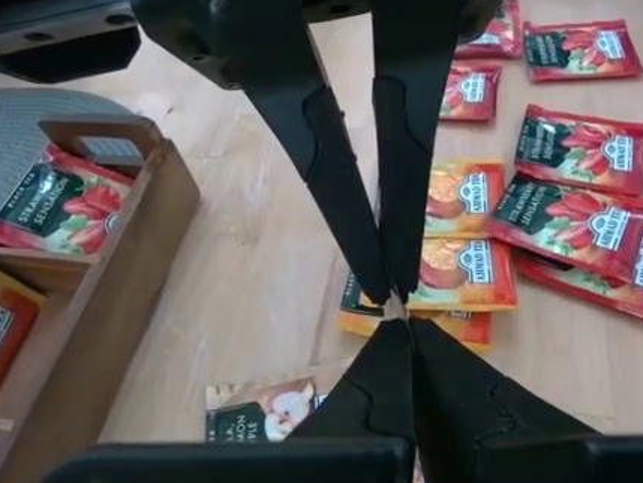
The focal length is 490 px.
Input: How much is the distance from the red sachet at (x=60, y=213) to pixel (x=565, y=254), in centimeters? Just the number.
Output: 26.6
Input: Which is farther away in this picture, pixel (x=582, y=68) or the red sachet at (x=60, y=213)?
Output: pixel (x=582, y=68)
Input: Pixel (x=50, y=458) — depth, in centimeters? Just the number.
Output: 20.9
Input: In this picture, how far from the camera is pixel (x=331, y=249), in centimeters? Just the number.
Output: 27.8
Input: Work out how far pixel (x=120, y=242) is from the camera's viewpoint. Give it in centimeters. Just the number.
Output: 24.0
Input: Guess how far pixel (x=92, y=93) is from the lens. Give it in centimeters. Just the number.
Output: 41.1
